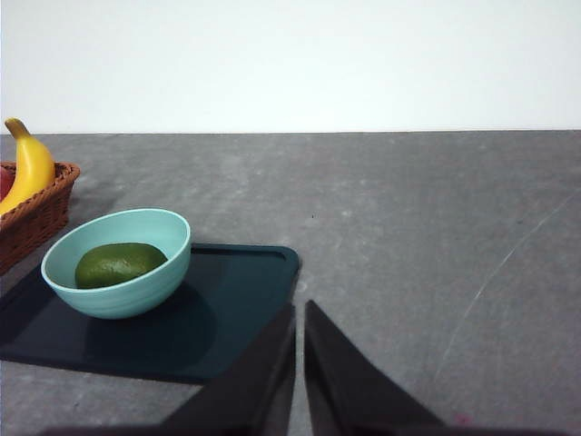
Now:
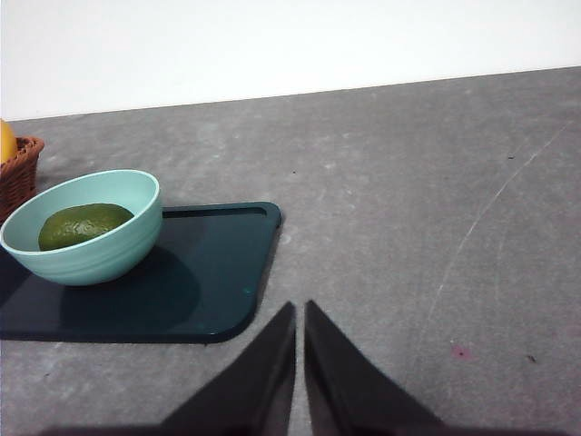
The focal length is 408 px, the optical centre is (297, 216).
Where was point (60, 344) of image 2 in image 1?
[89, 375]
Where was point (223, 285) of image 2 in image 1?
[243, 330]
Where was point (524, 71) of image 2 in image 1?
[537, 129]
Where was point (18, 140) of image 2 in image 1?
[56, 165]
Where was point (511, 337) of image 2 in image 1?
[509, 409]
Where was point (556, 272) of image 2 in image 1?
[555, 347]
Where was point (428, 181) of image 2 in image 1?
[440, 239]
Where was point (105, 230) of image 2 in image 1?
[139, 270]
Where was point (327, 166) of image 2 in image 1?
[344, 213]
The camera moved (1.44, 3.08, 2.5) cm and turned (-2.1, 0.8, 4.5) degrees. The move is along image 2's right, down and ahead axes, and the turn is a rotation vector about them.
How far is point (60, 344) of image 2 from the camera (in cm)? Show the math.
Match in image 1: (89, 375)
Lens distortion: small
Corrected for the turn = (89, 375) rotated by (2.1, -0.8, -4.5) degrees = (97, 375)
Parallax in x = 97 − 60 = 37 px
Pixels from centre = 97 − 297 = -200 px
Depth = (focal length × move right − pixels from centre × move ahead) / parallax = (408 × 1.44 − (-200) × 2.5) / 37 = (587.52 − (-500)) / 37 = 1087.52 / 37 = 29.4 cm
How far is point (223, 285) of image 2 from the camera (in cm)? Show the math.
Match in image 1: (243, 330)
Lens distortion: small
Corrected for the turn = (243, 330) rotated by (2.1, -0.8, -4.5) degrees = (246, 318)
Parallax in y = 318 − 285 = 33 px
Pixels from centre = 318 − 216 = 102 px
Depth = (focal length × move down − pixels from centre × move ahead) / parallax = (408 × 3.08 − 102 × 2.5) / 33 = (1256.64 − 255) / 33 = 1001.64 / 33 = 30.4 cm
